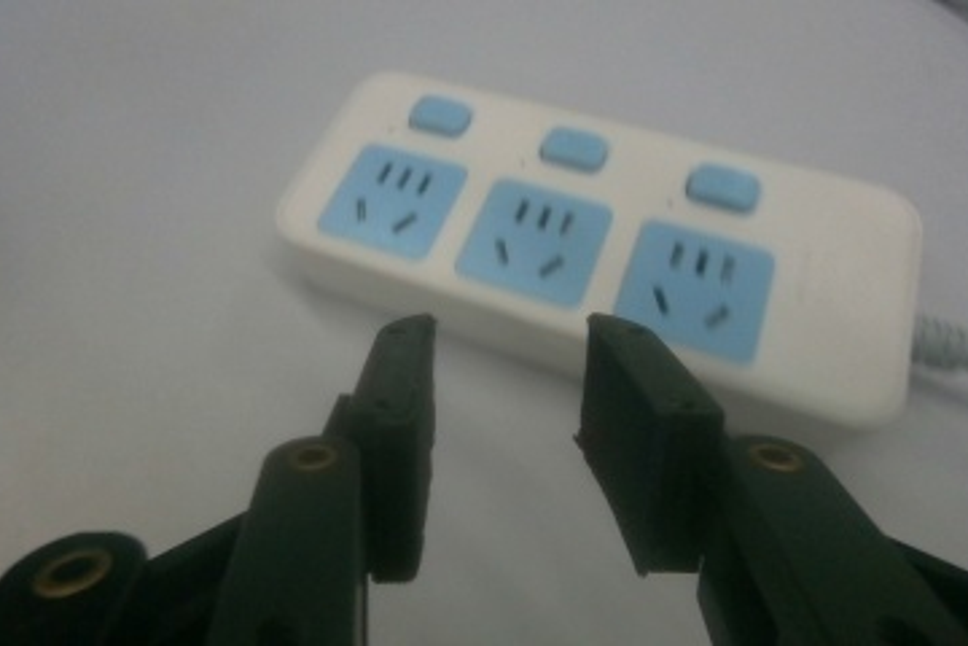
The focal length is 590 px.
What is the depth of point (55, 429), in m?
0.175
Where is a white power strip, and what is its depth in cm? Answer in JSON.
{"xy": [496, 211], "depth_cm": 16.3}
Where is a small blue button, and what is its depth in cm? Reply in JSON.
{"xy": [576, 149], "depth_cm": 16.8}
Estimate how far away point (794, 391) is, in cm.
13.5
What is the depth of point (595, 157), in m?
0.166
